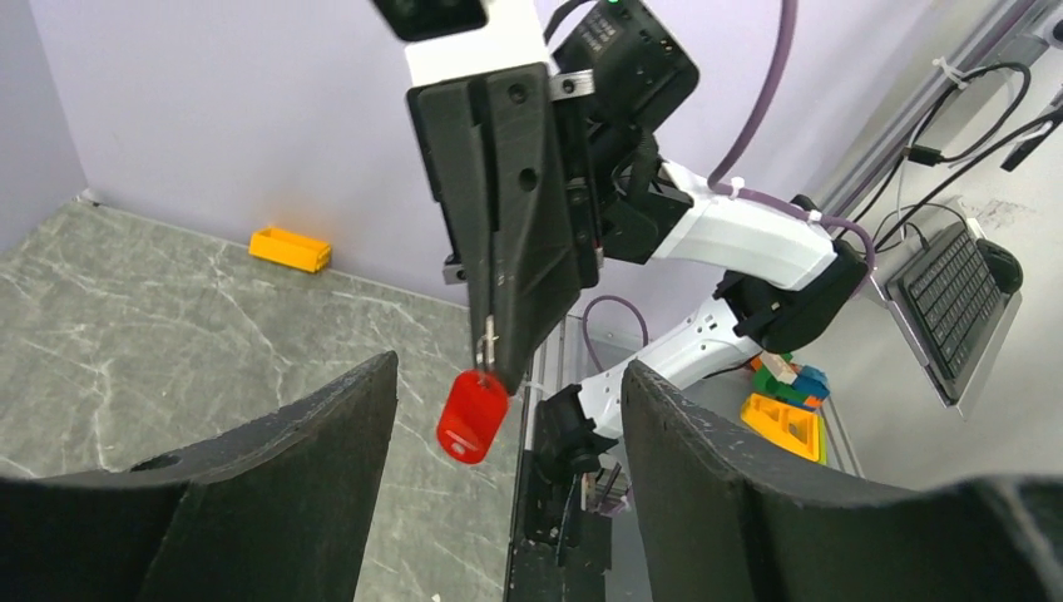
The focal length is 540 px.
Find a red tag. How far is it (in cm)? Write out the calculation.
Position in the image: (478, 401)
Edge pixels: (445, 405), (499, 427)
Apparent size = √((499 − 445)² + (427 − 405)²) = 58 px
Physical size ≈ 2.1 cm
Distance = focal length × physical size ÷ apparent size = 540 × 2.1 ÷ 58 = 19.6 cm
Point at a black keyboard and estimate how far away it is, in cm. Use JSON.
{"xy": [954, 300], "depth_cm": 66.2}
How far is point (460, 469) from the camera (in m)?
0.68
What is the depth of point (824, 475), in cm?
7.4
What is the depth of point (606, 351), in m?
0.91
